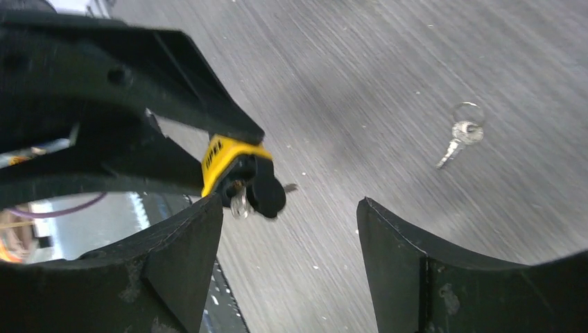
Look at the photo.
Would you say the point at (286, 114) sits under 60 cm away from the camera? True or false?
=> True.
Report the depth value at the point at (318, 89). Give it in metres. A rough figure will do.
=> 0.30 m.
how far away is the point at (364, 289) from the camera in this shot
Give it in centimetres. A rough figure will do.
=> 27 cm.
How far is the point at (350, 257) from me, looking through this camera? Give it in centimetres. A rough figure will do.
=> 28 cm.
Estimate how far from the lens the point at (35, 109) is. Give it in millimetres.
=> 133 mm.
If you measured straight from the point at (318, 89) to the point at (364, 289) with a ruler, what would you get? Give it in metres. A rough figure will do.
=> 0.20 m.
